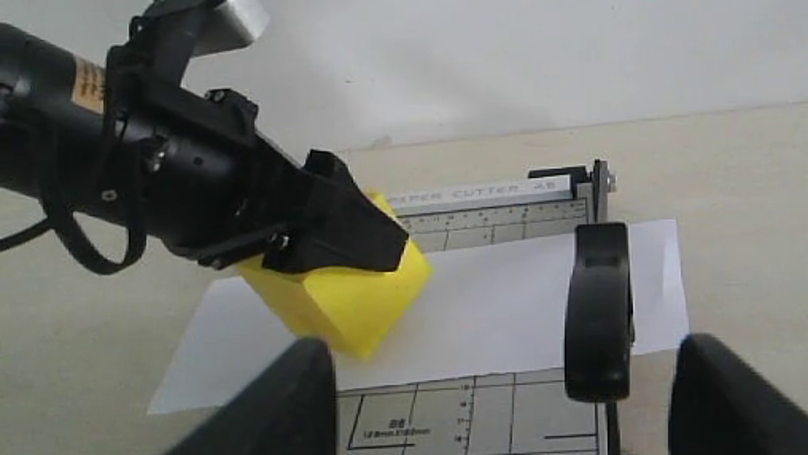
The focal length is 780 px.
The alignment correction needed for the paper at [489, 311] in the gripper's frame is 6 millimetres left and 148 millimetres down.
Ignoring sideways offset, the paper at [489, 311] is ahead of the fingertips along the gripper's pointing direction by 280 millimetres.
